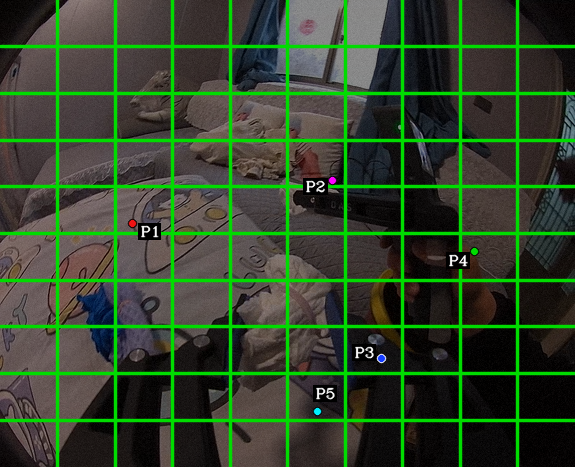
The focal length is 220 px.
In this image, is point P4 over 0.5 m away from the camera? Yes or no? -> yes
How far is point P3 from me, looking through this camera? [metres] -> approximately 0.066 m
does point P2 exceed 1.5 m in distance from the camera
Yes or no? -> no
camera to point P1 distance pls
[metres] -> approximately 0.363 m
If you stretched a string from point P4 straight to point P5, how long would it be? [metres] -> approximately 1.050 m
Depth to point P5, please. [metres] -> approximately 0.185 m
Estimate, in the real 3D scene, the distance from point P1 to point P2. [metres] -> approximately 0.866 m
